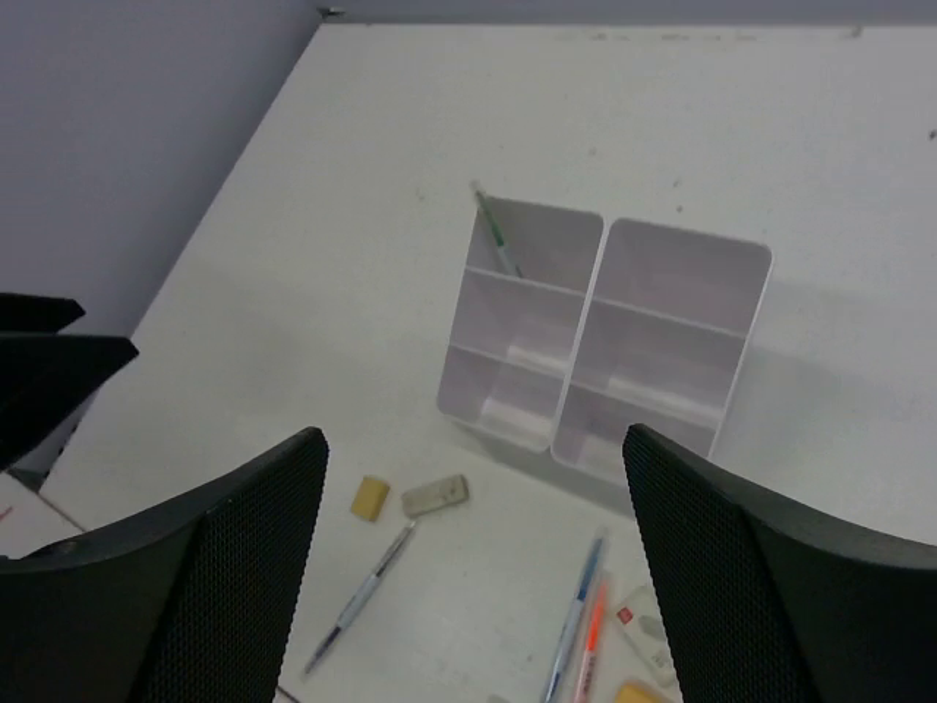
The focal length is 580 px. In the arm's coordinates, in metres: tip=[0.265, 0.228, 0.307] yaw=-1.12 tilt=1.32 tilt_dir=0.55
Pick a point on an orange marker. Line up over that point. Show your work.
Orange marker: at (583, 670)
Going straight down, the gripper lands at: (635, 549)
Offset right in the image ≈ -0.041 m
Offset up in the image ≈ -0.076 m
Image right, in the arm's axes = (cos(yaw), sin(yaw)) = (cos(-1.12), sin(-1.12)) = (0.436, -0.900)
Image up, in the arm's axes = (-sin(yaw), cos(yaw)) = (0.900, 0.436)
Move = offset right × image right + offset up × image up = -0.041 × (0.436, -0.900) + (-0.076) × (0.900, 0.436) = (-0.086, 0.004) m
Goal = tip + move = (0.265, 0.228) + (-0.086, 0.004) = (0.179, 0.232) m
Distance to move = √((-0.086)² + 0.004²) = 0.086 m
Already lined up (within 0.02 m)? 0.086 ≥ 0.02, so no
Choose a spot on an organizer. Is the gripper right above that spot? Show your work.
Organizer: at (622, 328)
Going straight down, the gripper lands at: (635, 549)
Offset right in the image ≈ 0.017 m (measured in the arm's xy plane; from this camera angle, the point appears left of the landing spot)
Offset up in the image ≈ 0.129 m
Image right, in the arm's axes = (cos(yaw), sin(yaw)) = (cos(-1.12), sin(-1.12)) = (0.436, -0.900)
Image up, in the arm's axes = (-sin(yaw), cos(yaw)) = (0.900, 0.436)
Move = offset right × image right + offset up × image up = 0.017 × (0.436, -0.900) + 0.129 × (0.900, 0.436) = (0.124, 0.041) m
Goal = tip + move = (0.265, 0.228) + (0.124, 0.041) = (0.389, 0.269) m
Distance to move = √(0.124² + 0.041²) = 0.131 m
Lined up (within 0.02 m)? 0.131 ≥ 0.02, so no
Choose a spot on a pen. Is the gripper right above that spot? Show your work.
Pen: at (372, 582)
Going straight down, the gripper lands at: (635, 549)
Offset right in the image ≈ -0.206 m
Offset up in the image ≈ -0.018 m
Image right, in the arm's axes = (cos(yaw), sin(yaw)) = (cos(-1.12), sin(-1.12)) = (0.436, -0.900)
Image up, in the arm's axes = (-sin(yaw), cos(yaw)) = (0.900, 0.436)
Move = offset right × image right + offset up × image up = -0.206 × (0.436, -0.900) + (-0.018) × (0.900, 0.436) = (-0.106, 0.178) m
Goal = tip + move = (0.265, 0.228) + (-0.106, 0.178) = (0.159, 0.406) m
Distance to move = √((-0.106)² + 0.178²) = 0.207 m
Lined up (within 0.02 m)? 0.207 ≥ 0.02, so no
